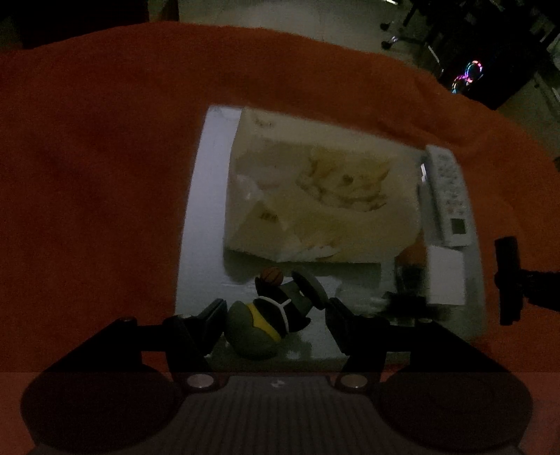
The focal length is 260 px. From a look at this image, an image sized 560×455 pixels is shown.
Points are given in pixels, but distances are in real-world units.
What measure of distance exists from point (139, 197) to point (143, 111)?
14.4cm

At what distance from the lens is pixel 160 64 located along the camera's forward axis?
333mm

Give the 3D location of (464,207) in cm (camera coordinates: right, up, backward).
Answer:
(26.6, 5.7, -30.3)

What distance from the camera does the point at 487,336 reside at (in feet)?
1.016

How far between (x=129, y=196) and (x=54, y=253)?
0.420 feet

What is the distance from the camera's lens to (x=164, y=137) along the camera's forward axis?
30.1 cm

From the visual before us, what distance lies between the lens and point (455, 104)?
17.35 inches

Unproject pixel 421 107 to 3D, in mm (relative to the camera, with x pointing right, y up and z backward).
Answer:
(284, 278, -409)

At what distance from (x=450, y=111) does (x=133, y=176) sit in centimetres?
61.6

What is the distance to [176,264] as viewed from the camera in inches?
10.52

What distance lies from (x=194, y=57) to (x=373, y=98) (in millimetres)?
320

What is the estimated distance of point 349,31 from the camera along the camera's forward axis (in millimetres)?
1186

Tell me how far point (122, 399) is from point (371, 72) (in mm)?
568

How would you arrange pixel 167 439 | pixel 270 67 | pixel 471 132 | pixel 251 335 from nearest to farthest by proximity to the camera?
pixel 167 439 → pixel 251 335 → pixel 270 67 → pixel 471 132

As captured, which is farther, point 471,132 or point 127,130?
point 471,132

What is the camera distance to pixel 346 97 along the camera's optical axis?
1.227 feet

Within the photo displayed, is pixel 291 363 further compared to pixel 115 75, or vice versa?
pixel 115 75

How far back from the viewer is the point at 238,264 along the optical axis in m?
0.278

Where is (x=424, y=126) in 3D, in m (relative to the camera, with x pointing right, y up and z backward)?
(0.273, 0.225, -0.395)

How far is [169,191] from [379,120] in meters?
0.339

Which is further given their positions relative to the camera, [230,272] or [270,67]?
[270,67]

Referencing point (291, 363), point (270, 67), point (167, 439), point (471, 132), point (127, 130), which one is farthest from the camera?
point (471, 132)

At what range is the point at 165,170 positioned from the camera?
290 millimetres
